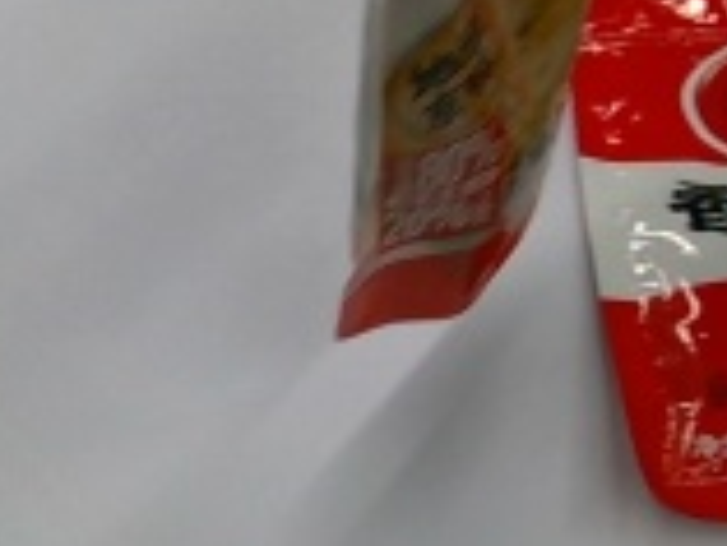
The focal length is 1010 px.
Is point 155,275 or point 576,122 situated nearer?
point 155,275

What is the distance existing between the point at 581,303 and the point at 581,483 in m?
0.055

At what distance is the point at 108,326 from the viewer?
27.1 centimetres

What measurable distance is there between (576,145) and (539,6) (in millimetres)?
153

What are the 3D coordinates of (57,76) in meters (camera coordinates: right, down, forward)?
(-0.107, -0.069, 0.339)

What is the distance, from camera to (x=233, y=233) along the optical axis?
0.295m

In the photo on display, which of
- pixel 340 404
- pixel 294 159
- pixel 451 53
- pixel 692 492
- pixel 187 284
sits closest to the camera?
pixel 451 53

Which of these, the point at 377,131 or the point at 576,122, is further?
the point at 576,122

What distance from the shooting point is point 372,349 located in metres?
0.271

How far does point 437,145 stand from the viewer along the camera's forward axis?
179mm

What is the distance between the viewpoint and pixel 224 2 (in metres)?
0.368

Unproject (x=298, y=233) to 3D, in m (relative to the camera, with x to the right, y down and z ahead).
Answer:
(-0.020, -0.012, 0.296)

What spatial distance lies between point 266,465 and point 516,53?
12.1cm

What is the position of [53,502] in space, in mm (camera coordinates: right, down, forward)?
(-76, 56, 237)

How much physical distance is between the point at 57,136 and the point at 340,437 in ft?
0.470

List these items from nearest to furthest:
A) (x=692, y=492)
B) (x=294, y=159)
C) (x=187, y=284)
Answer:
(x=692, y=492), (x=187, y=284), (x=294, y=159)

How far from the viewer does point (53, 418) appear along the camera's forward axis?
25.2 centimetres

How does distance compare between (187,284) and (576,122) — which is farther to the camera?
(576,122)

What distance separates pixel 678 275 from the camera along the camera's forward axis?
11.04 inches

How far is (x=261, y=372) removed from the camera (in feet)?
0.868

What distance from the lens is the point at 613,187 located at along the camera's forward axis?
311 mm

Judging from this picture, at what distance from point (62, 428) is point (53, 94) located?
0.134m

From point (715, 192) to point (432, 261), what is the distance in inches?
5.22
